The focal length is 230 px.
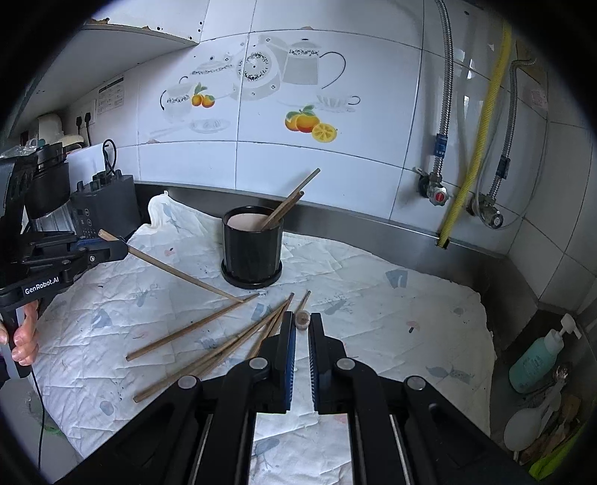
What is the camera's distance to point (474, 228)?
1.262 ft

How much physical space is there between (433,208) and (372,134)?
0.188 m

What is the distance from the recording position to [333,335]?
323mm

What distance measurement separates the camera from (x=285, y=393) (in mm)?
70

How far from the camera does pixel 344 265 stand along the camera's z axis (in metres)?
0.441

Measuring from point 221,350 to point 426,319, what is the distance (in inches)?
13.43

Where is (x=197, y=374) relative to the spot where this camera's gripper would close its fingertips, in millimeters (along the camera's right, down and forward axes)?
(-129, 109, 110)

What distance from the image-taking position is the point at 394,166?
37.8 cm

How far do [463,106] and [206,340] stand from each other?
1.928 feet

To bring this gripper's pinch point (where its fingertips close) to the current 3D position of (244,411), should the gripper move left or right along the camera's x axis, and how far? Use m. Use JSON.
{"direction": "left", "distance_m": 0.017}

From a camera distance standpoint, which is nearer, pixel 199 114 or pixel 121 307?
pixel 121 307

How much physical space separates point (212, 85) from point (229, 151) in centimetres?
16.1

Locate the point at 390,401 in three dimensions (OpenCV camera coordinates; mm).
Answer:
(30, 48, 61)

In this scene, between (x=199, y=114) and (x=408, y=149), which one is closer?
(x=408, y=149)

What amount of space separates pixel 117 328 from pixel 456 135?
0.671 meters

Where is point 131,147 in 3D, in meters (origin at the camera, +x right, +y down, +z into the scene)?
(-0.486, -0.318, 0.470)

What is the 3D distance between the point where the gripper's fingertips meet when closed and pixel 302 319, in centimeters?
0.8

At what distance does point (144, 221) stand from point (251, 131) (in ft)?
1.240

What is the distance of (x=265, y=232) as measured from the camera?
34.1 cm

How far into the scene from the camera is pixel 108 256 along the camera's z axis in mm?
152

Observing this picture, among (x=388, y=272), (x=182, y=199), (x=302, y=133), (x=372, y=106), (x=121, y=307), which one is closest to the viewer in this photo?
(x=121, y=307)

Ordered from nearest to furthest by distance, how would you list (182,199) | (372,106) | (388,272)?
(372,106) → (388,272) → (182,199)

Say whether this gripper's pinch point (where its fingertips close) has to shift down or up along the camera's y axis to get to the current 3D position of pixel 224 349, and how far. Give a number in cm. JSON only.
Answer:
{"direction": "down", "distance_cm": 8.7}

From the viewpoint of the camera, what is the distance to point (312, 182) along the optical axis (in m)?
0.434

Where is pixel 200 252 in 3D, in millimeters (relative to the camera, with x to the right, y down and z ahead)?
(-210, -11, 455)

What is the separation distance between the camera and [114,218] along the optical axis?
397 mm

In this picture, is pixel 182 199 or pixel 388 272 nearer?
pixel 388 272
